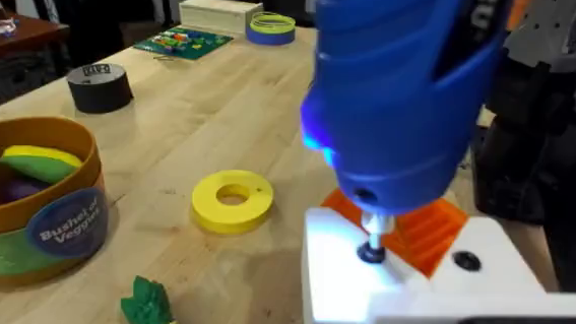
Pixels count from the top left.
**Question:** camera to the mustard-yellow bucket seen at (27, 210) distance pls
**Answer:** 273 mm from the camera.

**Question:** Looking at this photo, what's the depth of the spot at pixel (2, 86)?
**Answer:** The depth is 2690 mm.

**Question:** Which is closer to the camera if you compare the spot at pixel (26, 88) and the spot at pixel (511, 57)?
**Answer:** The spot at pixel (511, 57) is in front.

